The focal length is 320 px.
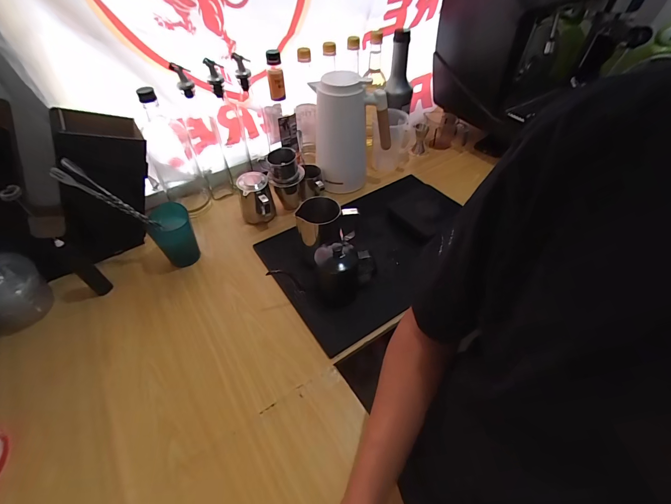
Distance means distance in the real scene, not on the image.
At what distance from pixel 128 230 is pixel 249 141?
1.084ft

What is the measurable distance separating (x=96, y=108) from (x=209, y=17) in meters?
0.270

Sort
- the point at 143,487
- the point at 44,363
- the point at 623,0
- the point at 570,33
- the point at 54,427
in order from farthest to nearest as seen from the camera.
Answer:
the point at 570,33, the point at 623,0, the point at 44,363, the point at 54,427, the point at 143,487

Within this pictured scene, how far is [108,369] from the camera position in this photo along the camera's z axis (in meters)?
0.531

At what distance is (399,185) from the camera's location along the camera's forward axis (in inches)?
31.56

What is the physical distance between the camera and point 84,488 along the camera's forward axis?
414 millimetres

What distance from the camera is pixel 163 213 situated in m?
0.604

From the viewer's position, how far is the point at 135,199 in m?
0.660

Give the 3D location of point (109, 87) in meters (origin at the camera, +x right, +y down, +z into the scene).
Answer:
(-0.399, -0.290, 0.573)

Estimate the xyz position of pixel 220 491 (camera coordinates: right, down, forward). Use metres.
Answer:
(-0.147, 0.306, 0.414)

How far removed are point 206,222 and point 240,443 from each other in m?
0.473

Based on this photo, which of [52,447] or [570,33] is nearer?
[52,447]

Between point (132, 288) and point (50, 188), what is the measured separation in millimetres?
249

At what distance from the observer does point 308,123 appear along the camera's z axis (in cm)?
82.2

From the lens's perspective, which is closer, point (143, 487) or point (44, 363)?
point (143, 487)

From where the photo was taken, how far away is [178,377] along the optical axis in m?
0.507

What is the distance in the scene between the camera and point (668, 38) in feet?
2.644

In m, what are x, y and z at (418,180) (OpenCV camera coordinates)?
(0.209, -0.180, 0.814)

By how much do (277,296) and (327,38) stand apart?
591 mm

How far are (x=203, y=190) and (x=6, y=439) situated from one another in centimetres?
52.5

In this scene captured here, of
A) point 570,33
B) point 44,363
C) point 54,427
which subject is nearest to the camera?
point 54,427

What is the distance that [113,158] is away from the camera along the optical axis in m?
0.572

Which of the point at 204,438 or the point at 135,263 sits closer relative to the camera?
the point at 204,438
